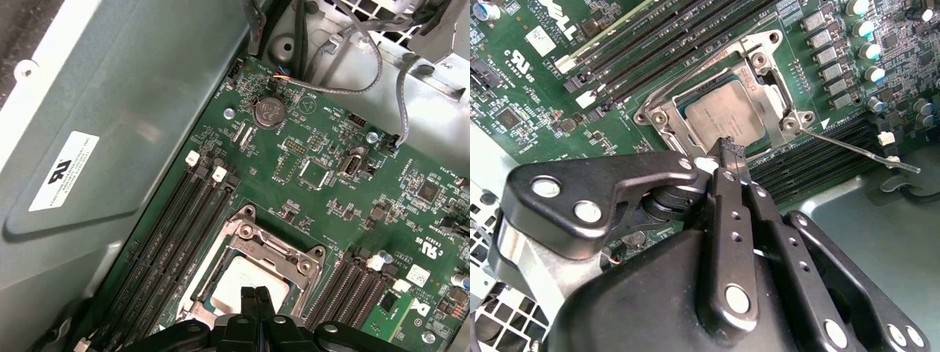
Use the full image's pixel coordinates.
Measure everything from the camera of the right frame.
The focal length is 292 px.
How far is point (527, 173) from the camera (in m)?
0.071
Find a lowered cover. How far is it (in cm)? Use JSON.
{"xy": [775, 94], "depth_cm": 16.6}
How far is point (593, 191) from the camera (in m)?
0.077
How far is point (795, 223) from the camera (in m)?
0.113
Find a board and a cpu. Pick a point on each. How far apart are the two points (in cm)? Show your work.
Board: at (529, 95), depth ≈ 18.0 cm
Cpu: at (716, 117), depth ≈ 18.1 cm
Difference across the image ≈ 11.8 cm
Depth difference = 18.1 - 18.0 = 0.1 cm
Straight-line distance = √(difference across the image² + depth difference²) = √(11.8² + 0.1²) = 11.8 cm
